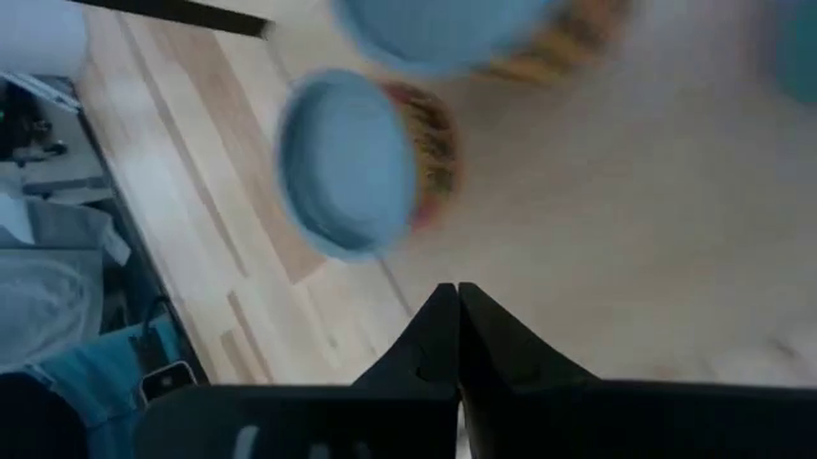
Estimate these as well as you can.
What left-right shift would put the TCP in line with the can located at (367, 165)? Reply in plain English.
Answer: 26 mm to the left, more or less.
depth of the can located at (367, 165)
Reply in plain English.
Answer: Close to 140 mm.
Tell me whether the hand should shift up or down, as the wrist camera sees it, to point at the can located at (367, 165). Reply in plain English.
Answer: Up.
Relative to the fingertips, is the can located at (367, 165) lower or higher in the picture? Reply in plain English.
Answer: The can located at (367, 165) is higher in the picture.
